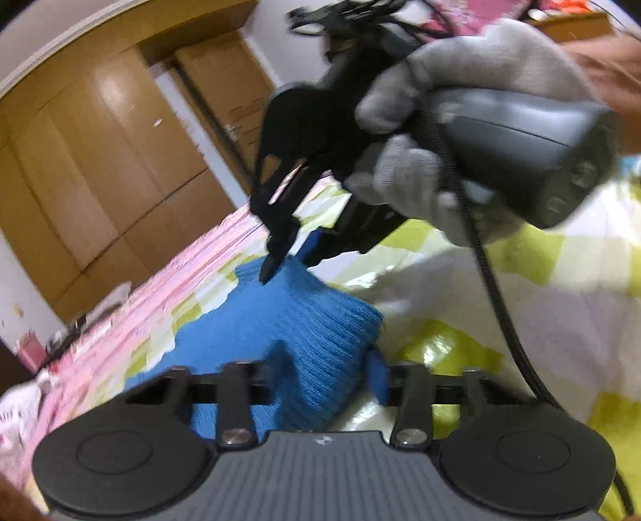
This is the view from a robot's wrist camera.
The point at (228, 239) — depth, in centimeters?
Around 75.1 centimeters.
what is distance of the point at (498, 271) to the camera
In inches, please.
7.0 inches from the camera.
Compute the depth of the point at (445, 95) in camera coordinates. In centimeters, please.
About 9.0 centimeters from the camera.
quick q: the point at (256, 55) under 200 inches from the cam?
yes
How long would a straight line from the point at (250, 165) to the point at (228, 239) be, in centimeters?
My estimate is 209.2 centimeters.
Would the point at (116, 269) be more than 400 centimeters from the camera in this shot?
no
